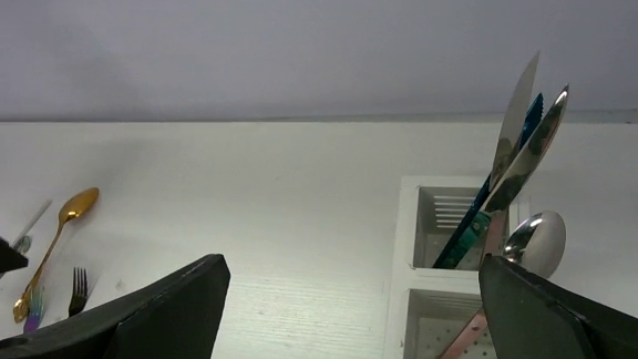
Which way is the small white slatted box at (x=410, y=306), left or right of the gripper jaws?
Right.
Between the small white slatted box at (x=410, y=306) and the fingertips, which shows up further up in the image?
The fingertips.
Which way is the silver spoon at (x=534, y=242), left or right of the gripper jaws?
Right.
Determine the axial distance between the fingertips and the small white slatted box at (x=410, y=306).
81 mm.
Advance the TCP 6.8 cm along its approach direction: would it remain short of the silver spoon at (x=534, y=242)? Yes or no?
Yes.
